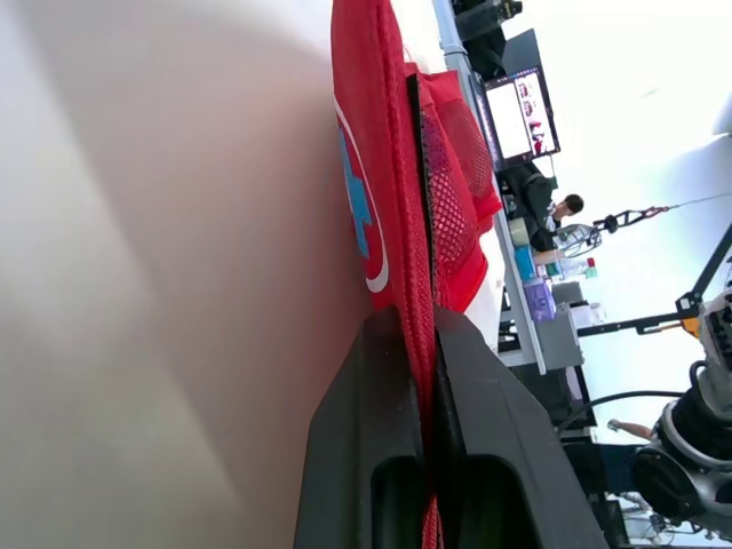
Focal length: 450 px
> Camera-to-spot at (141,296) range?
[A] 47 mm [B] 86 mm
[B] 86 mm
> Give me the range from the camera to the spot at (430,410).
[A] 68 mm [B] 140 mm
[A] 68 mm
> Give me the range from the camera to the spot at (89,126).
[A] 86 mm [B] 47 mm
[A] 86 mm
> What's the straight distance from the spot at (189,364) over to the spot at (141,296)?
17 mm
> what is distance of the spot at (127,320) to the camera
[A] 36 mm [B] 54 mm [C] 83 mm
[C] 83 mm
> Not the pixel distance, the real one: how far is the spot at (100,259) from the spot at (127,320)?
12 mm
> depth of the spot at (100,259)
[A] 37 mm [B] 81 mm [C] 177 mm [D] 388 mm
[B] 81 mm
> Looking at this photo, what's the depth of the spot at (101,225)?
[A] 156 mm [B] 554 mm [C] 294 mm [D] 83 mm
[D] 83 mm
